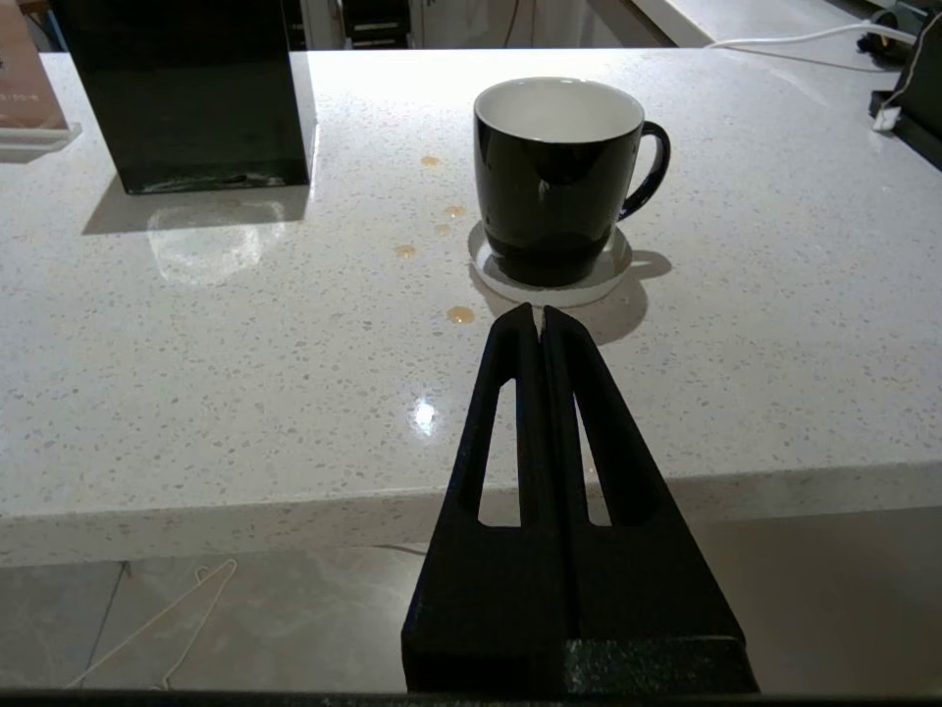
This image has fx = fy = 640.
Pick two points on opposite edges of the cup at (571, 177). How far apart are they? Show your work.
Actual size ≈ 12.3 cm
Edges: (571, 78), (571, 283)
Size in the image = 283 − 78 = 205 px
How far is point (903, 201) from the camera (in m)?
0.481
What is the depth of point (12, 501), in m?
0.275
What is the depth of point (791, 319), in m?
0.373
